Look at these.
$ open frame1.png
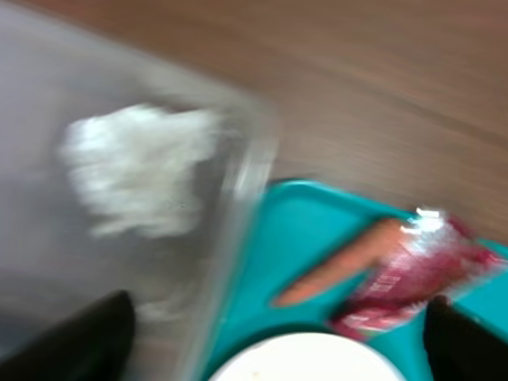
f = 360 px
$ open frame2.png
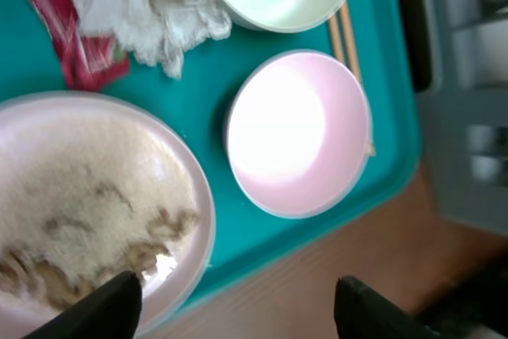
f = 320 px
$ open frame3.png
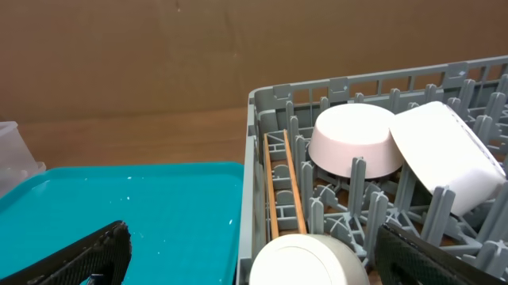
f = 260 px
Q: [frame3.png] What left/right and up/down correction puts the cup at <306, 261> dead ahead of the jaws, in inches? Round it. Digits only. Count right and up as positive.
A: +1, -2
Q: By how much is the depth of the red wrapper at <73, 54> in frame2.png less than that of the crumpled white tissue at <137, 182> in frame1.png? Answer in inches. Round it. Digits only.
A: 4
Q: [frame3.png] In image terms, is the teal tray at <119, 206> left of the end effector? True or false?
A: True
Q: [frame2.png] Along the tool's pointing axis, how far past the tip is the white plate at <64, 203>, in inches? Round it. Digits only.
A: 5
